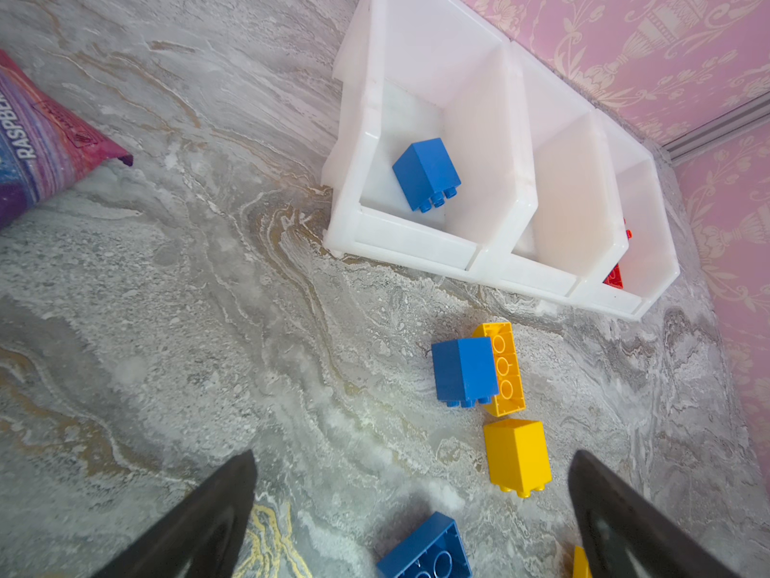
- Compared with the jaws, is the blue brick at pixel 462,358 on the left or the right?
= right
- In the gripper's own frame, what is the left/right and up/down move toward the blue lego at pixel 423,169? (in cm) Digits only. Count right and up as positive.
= [0.9, 5.1]
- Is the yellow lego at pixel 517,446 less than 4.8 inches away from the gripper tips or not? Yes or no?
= no
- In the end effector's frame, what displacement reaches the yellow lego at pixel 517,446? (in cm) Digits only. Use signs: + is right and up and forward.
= [7.3, -10.9, 9.2]
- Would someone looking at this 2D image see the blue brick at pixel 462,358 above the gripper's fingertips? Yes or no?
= yes
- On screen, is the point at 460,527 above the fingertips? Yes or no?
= no
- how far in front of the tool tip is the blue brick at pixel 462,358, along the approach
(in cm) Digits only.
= 11.2
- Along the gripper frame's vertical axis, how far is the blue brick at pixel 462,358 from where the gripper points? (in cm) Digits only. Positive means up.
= -5.3
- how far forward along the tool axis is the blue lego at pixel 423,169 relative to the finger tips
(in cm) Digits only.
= 18.6
